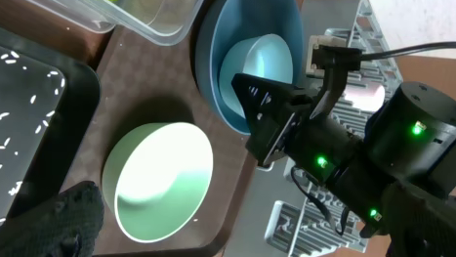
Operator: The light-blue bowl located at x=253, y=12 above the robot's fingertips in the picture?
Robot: yes
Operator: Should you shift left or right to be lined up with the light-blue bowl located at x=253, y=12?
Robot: right
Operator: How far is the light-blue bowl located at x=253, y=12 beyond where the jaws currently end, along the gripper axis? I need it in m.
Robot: 0.364
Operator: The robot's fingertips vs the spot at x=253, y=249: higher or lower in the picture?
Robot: higher
